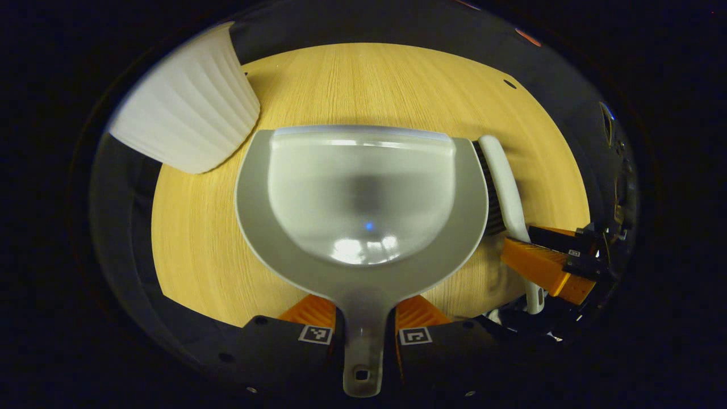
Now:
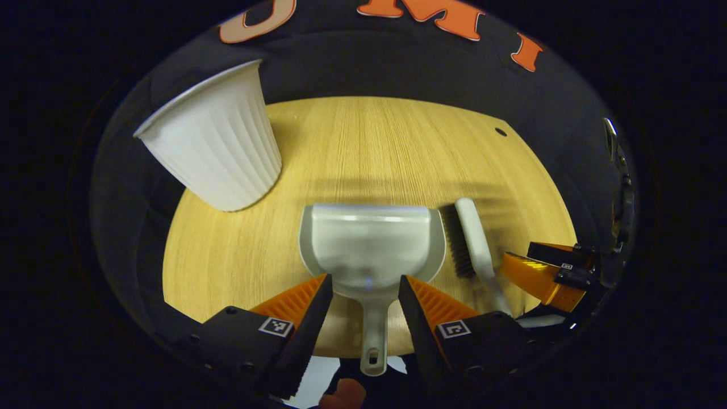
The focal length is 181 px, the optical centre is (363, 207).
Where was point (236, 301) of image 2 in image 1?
[223, 280]
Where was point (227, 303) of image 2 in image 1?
[213, 283]
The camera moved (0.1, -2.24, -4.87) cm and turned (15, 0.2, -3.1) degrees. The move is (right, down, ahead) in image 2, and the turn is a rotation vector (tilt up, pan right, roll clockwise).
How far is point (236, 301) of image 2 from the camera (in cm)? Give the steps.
Match in image 1: (223, 280)
Lens distortion: too large to triangulate
Depth by eye ~ 16.1 cm
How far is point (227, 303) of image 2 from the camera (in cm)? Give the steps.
Match in image 1: (213, 283)
Lens distortion: too large to triangulate
Depth by eye ~ 15.5 cm
